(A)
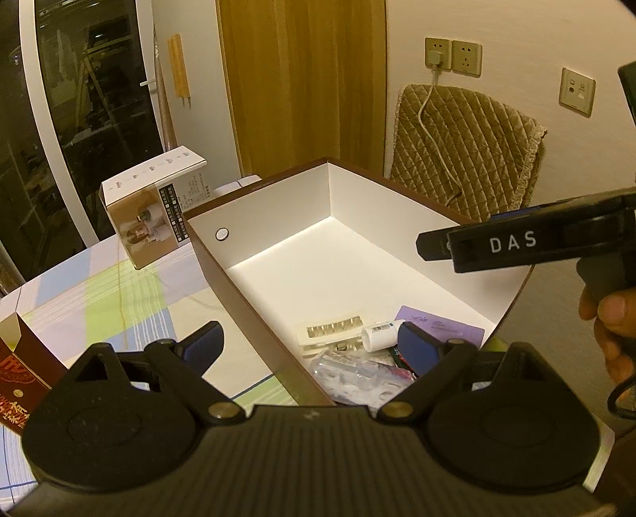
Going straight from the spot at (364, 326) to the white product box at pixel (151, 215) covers 14.4 inches.
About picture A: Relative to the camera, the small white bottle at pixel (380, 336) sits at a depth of 11.4 inches.
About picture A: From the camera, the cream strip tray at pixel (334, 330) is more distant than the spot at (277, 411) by 10.1 inches.
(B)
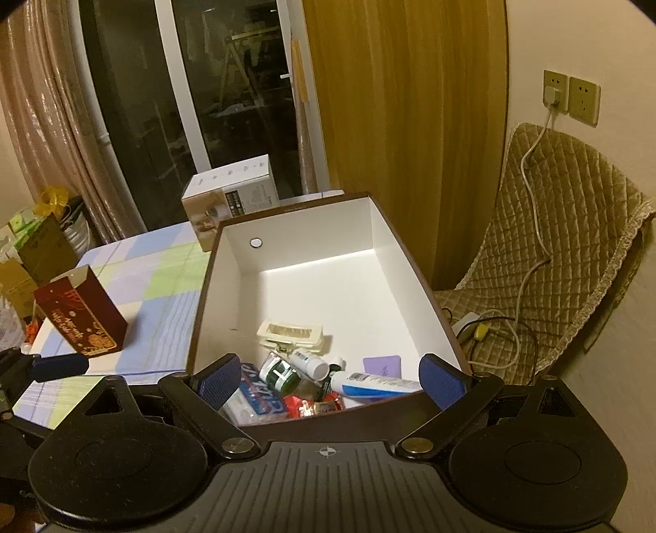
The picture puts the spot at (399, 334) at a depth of 16.0 inches.
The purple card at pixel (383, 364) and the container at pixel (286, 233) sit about 10.4 inches from each other.
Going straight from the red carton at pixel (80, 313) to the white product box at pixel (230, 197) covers 13.9 inches.
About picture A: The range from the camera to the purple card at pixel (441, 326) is 12.4 inches.
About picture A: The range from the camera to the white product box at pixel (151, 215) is 16.9 inches.
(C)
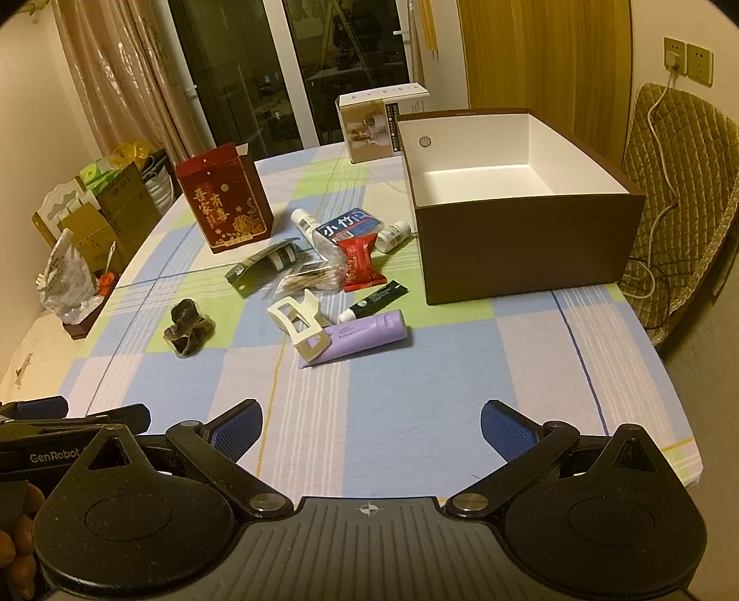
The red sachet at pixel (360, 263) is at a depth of 15.9 inches.
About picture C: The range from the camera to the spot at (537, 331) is 12.6 inches.
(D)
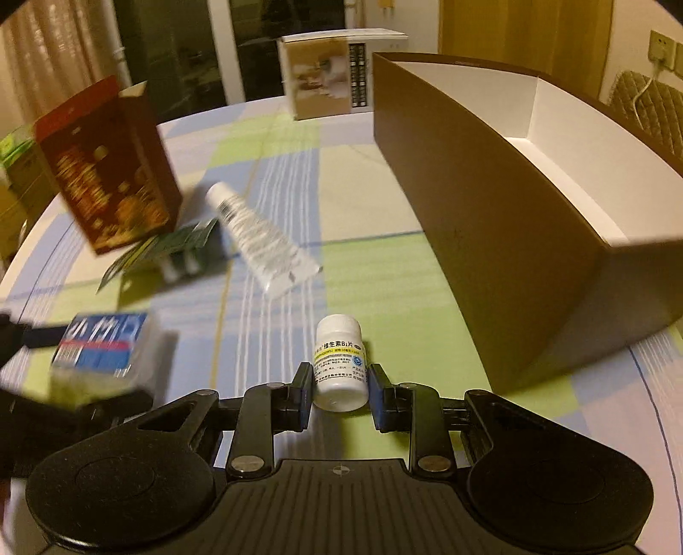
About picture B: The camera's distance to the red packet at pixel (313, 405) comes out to 11.5 inches.
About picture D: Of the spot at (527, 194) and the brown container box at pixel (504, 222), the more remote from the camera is the brown container box at pixel (504, 222).
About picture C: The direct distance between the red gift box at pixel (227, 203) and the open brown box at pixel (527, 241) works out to 16.7 inches.
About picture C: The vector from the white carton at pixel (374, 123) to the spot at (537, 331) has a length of 20.9 inches.
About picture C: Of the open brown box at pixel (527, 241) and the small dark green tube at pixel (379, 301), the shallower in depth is the open brown box.
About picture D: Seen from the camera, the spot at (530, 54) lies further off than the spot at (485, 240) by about 12.5 inches.
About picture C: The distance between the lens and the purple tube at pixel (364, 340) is 13.0 inches.
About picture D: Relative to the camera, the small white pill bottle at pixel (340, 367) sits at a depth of 5.3 inches.
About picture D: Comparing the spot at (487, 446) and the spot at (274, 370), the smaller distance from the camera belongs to the spot at (487, 446).
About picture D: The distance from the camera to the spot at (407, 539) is 1.5 inches.
